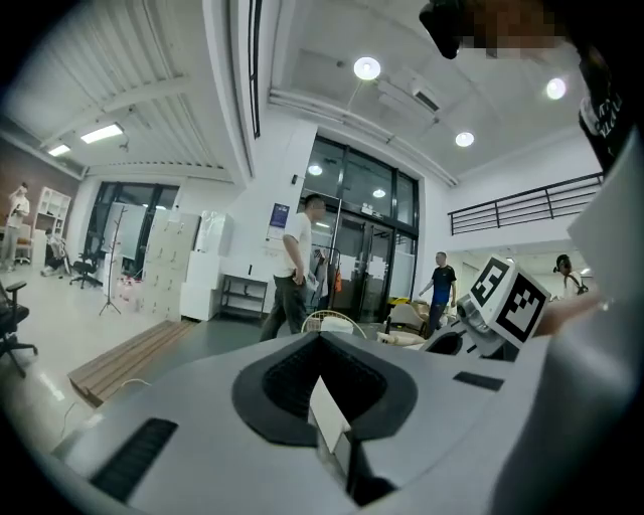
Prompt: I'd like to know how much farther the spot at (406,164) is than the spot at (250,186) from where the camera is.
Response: 3.3 ft, approximately.

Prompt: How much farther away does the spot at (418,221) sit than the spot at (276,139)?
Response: My estimate is 4.0 ft.

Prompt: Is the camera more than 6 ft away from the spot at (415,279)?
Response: yes

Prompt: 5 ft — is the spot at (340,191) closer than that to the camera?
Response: no

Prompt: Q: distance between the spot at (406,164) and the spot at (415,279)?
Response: I get 10.8 ft.

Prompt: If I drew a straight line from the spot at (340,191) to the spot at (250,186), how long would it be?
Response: Somewhere around 6.5 ft.

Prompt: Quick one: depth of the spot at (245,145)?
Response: Estimated at 5.9 ft.

